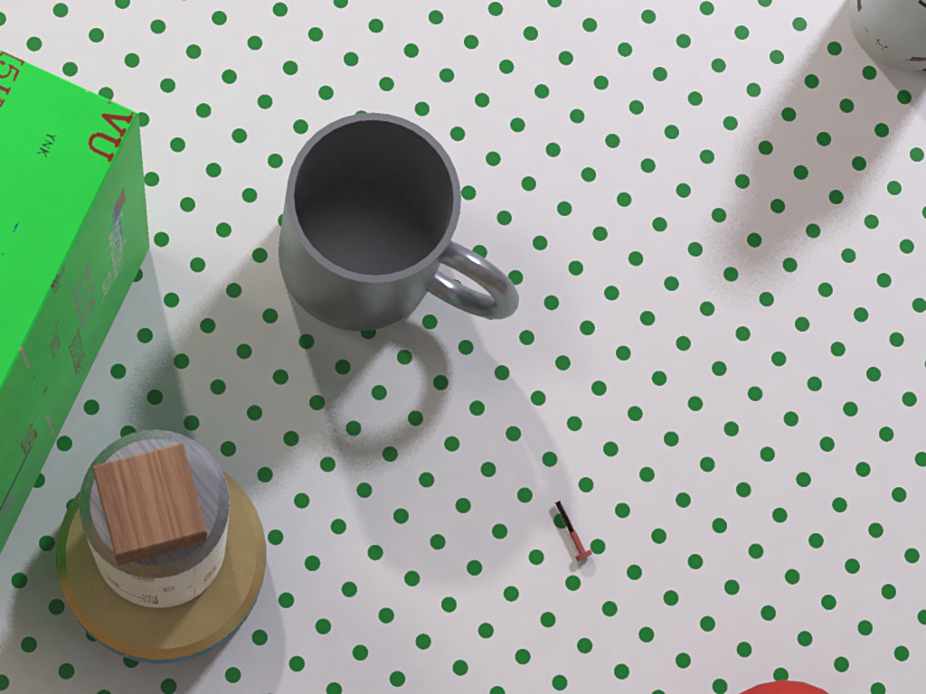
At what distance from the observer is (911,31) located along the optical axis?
3.509 ft

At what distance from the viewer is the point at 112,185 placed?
880 mm

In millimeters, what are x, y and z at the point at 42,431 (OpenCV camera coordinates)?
(-168, 34, 990)

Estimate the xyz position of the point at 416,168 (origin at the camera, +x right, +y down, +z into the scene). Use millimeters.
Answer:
(-19, -74, 1029)

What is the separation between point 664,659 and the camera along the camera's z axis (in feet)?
3.467

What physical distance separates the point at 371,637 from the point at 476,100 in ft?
0.787

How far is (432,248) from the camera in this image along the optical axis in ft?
3.512

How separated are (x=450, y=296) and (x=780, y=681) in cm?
21.1

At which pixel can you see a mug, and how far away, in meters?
[379, 225], 1.075 meters

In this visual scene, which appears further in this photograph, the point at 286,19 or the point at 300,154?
the point at 286,19

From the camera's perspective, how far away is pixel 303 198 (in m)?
1.062

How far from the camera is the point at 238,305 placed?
3.497 feet

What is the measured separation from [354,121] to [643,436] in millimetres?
197

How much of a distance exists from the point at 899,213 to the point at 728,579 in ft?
0.598

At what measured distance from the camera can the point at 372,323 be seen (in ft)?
3.466

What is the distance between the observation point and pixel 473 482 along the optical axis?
106.2cm

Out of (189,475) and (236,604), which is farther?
(236,604)

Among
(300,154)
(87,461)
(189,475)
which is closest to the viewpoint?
(189,475)
